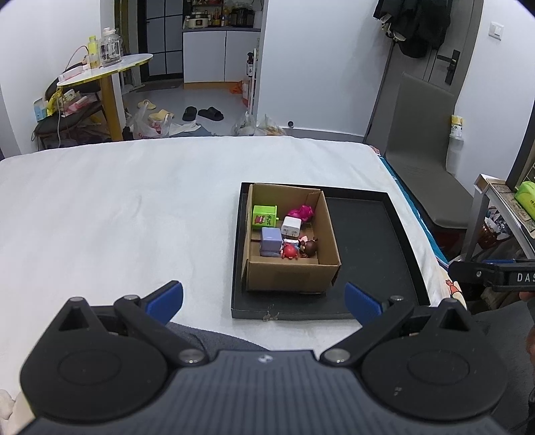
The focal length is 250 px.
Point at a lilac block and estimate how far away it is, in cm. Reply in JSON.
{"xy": [271, 240], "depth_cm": 48.7}
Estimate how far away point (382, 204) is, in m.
0.685
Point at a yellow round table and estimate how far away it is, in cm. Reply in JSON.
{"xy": [107, 71], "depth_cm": 85.6}
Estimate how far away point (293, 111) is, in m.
1.758
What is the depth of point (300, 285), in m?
0.435
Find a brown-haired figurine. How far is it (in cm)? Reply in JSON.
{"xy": [309, 247], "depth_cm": 51.2}
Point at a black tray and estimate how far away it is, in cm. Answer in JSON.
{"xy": [367, 241], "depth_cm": 58.4}
